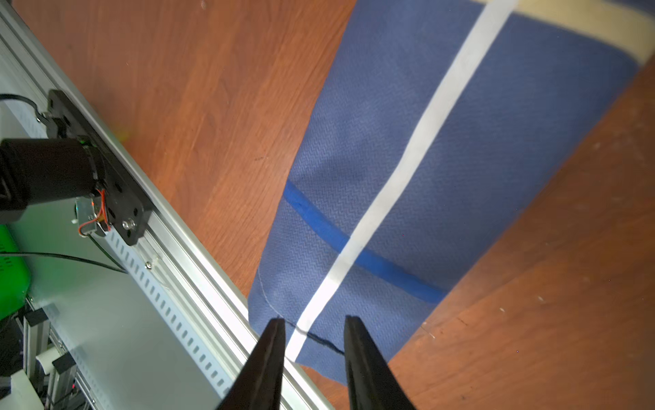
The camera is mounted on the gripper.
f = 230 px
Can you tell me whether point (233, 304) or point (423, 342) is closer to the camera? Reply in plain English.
Out of point (233, 304) and point (423, 342), closest to the camera is point (423, 342).
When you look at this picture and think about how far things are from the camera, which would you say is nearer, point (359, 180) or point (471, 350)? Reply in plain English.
Of point (359, 180) and point (471, 350), the lower depth value goes to point (359, 180).
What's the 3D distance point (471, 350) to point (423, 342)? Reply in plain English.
The real-world distance between point (471, 350) and point (423, 342) is approximately 2.8cm.
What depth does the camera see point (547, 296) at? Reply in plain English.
From the lens, point (547, 296) is about 12.2cm away.
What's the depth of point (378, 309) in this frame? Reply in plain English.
The z-distance from the camera to point (378, 309) is 12.8cm.
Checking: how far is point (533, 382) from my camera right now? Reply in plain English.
In this image, the depth of point (533, 382) is roughly 13.4cm.
